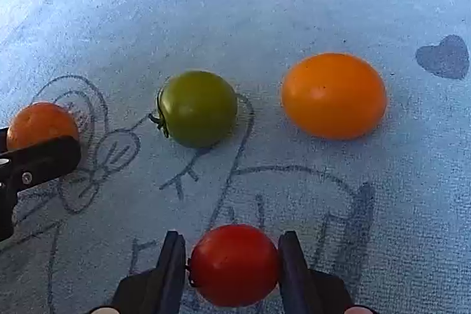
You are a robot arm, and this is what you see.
the green tomato located at (x=198, y=108), width
Answer in m. Use a full sentence.

The physical width of the green tomato located at (x=198, y=108) comes out to 0.036 m.

Depth to the red tomato located at (x=234, y=265), please. Answer in m. Use a full sentence.

The depth of the red tomato located at (x=234, y=265) is 0.109 m.

What's the as-the-crow-flies distance from the orange fruit located at (x=333, y=95) to the green tomato located at (x=198, y=108) in m? Use a full sentence.

The segment joining the orange fruit located at (x=333, y=95) and the green tomato located at (x=198, y=108) has a length of 0.057 m.

Give me the depth of the green tomato located at (x=198, y=108). Answer in m. Use a full sentence.

Looking through the camera, the green tomato located at (x=198, y=108) is about 0.168 m away.

